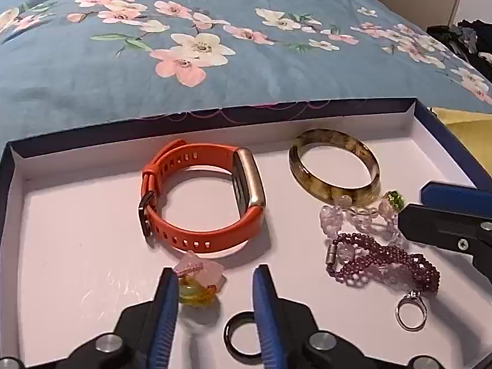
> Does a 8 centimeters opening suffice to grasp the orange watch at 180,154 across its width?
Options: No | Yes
Yes
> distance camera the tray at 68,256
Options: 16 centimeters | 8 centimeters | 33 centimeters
16 centimeters
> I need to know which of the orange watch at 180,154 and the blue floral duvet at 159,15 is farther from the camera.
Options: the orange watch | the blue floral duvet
the blue floral duvet
